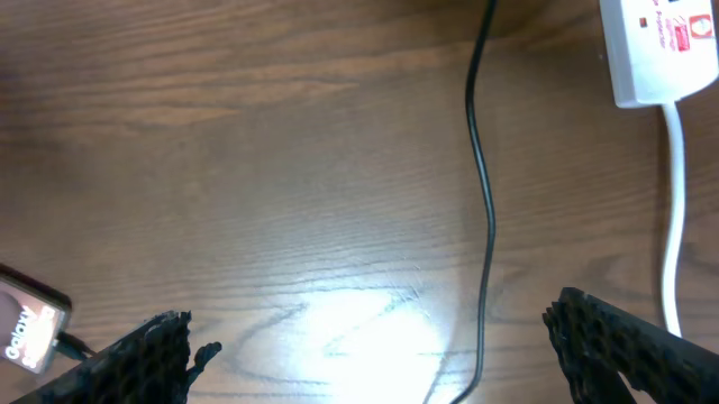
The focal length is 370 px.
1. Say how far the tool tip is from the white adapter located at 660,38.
roughly 31.4 centimeters
